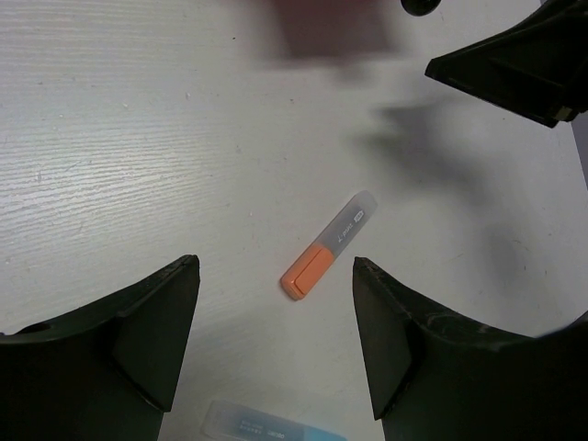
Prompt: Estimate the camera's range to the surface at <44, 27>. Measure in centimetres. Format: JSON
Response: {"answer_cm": 22.4}

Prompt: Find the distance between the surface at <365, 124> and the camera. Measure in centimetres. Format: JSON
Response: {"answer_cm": 34.8}

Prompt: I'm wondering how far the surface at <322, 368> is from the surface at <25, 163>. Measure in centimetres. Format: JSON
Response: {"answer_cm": 25.4}

